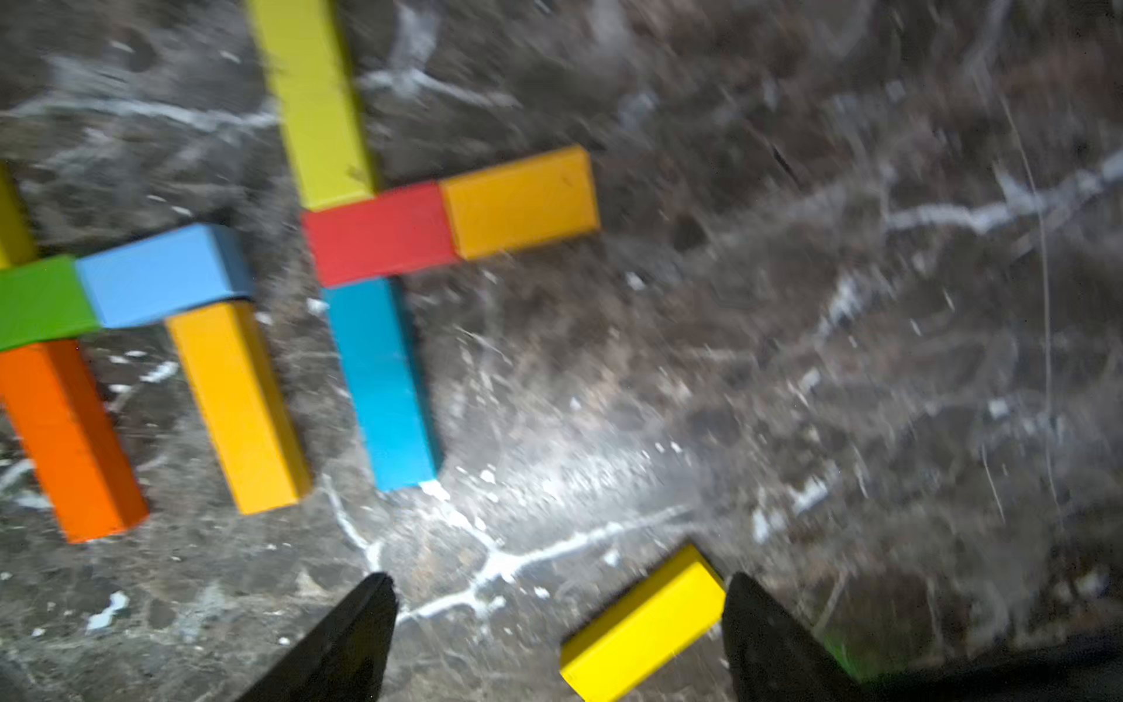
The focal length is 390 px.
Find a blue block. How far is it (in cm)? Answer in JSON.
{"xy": [185, 269], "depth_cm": 16.9}
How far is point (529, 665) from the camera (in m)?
0.217
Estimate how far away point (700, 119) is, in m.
0.171
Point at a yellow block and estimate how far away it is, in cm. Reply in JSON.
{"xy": [668, 610], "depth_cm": 19.4}
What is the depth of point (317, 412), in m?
0.195
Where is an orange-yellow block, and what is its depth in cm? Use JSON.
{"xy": [524, 203], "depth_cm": 16.4}
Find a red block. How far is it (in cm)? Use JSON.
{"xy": [380, 237], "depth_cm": 16.7}
